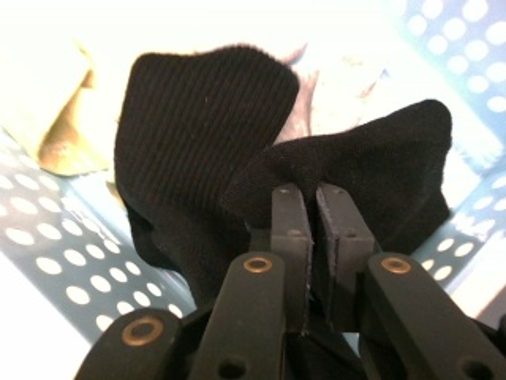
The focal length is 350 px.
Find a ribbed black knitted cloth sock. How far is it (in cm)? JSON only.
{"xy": [207, 106], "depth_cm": 15.7}
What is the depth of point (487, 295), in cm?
13.0
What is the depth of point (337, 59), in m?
0.18
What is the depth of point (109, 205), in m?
0.19
